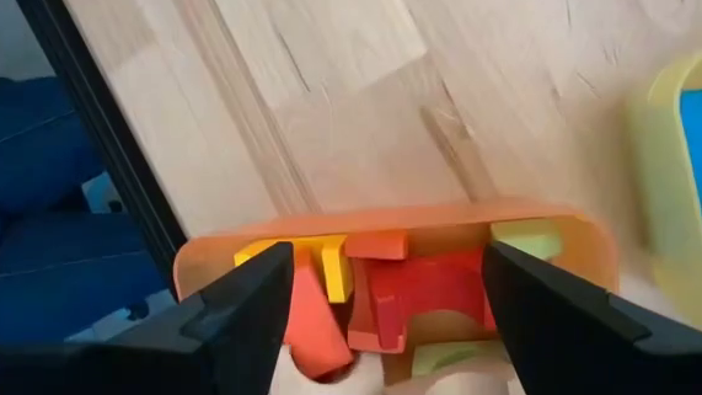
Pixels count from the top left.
closest to lens, the spot at pixel <261, 110> or the orange tray seen at <579, 231>:
orange tray seen at <579, 231>
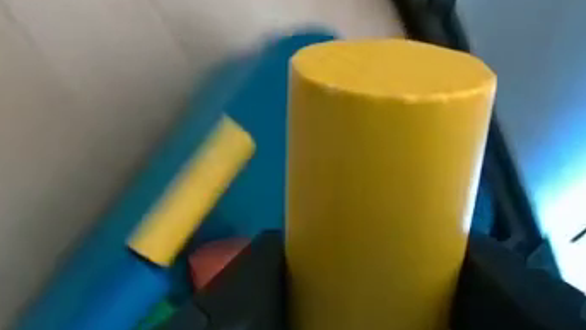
closest to lens, the spot at pixel <229, 62> or the tray seen at <128, 277>:
tray seen at <128, 277>
